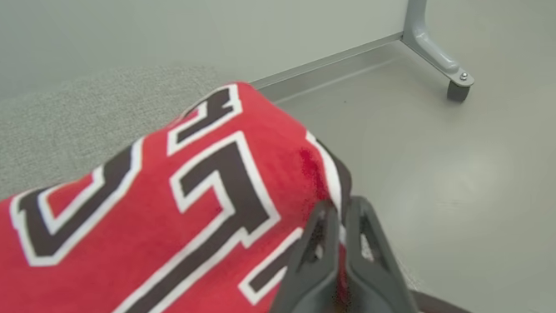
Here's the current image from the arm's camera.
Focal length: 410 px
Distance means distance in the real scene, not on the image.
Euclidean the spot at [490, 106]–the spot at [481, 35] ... 9.0 in
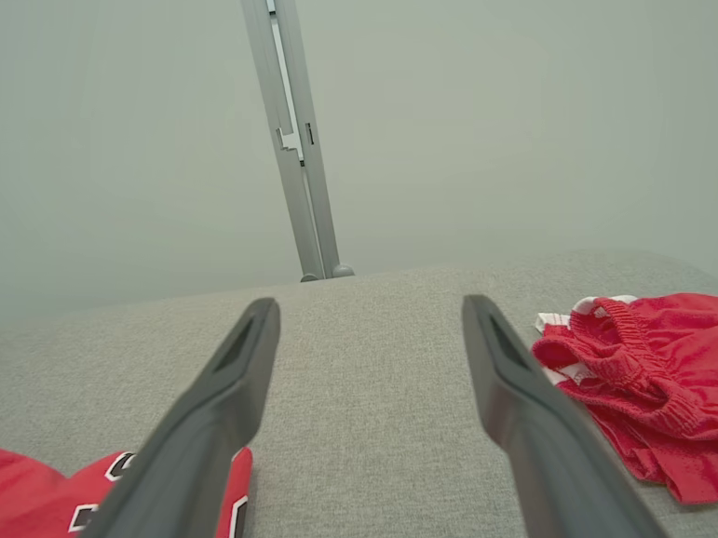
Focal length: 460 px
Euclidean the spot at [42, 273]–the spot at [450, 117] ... 31.3 in
